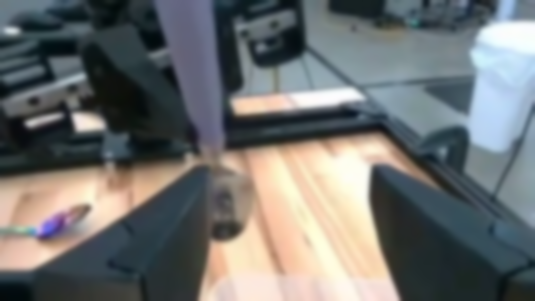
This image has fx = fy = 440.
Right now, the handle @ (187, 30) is 6.5 cm from the gripper tips.
